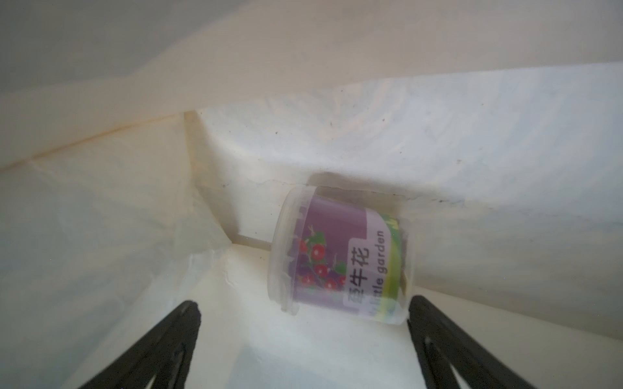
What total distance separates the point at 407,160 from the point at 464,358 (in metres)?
0.081

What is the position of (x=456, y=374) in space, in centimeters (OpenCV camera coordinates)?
(5.5, 6.3, 8.0)

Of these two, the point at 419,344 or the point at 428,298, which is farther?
the point at 428,298

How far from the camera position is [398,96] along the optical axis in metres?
0.103

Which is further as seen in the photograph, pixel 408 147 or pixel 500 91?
pixel 408 147

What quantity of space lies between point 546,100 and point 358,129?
0.075 metres

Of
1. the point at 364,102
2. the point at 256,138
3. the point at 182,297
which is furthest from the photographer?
the point at 182,297

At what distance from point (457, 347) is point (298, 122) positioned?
112 mm

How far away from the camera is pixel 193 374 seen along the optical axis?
6.04 inches

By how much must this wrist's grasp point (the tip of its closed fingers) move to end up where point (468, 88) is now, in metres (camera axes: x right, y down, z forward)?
(0.069, -0.091, -0.002)

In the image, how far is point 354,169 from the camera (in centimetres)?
13.1

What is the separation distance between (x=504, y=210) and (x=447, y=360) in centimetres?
8.6

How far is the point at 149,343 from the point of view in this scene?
70 millimetres

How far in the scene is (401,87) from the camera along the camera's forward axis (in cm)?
10.0

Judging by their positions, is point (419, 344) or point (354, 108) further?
point (354, 108)

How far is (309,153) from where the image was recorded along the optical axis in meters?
0.133

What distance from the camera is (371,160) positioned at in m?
0.124

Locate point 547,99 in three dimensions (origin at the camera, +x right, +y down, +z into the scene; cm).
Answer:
(9.7, -3.4, 8.7)

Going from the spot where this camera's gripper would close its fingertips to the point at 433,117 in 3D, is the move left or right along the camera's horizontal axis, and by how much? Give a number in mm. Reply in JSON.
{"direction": "right", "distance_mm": 59}

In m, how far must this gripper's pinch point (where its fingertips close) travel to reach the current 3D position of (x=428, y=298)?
0.099

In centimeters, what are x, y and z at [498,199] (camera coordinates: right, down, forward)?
(10.1, 0.5, 11.4)

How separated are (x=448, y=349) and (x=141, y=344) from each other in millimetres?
99

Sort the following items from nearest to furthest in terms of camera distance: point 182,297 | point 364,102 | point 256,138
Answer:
point 364,102 → point 256,138 → point 182,297

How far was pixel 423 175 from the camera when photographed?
0.119 m

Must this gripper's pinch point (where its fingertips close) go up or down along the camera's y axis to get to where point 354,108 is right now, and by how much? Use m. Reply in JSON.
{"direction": "up", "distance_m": 0.090}

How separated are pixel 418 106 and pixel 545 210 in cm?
8.3

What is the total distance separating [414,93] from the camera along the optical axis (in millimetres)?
100
